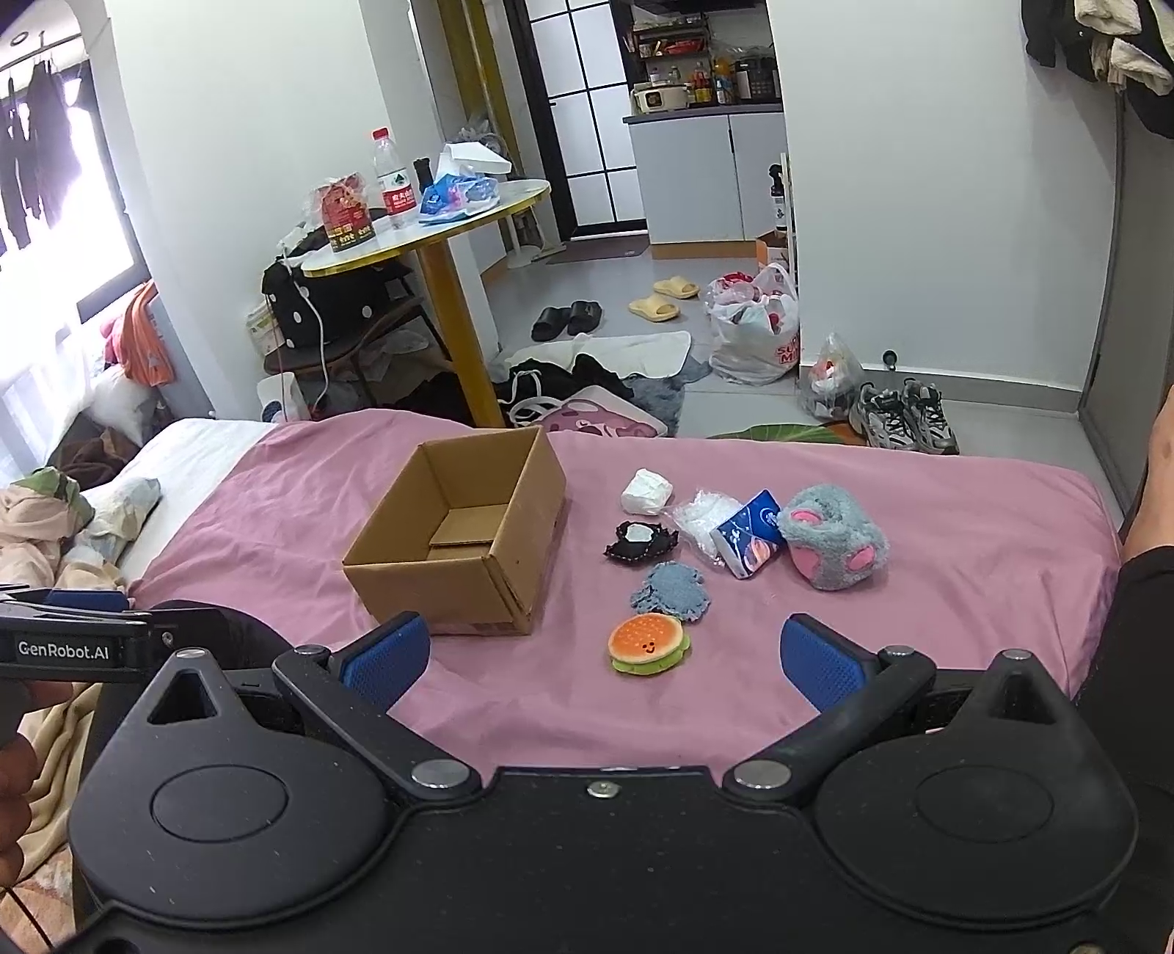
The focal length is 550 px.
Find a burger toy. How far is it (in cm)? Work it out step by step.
Location: (648, 644)
Endpoints: (608, 654), (687, 634)
Span in the image = sqrt((687 - 608)^2 + (654 - 634)^2) = 81 px
Actual span: about 6.4 cm
Depth = focal length * actual span / span in the image = 550 * 6.4 / 81 = 43.5 cm
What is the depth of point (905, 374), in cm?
133.2
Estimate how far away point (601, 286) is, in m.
2.475
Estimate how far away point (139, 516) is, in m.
0.763
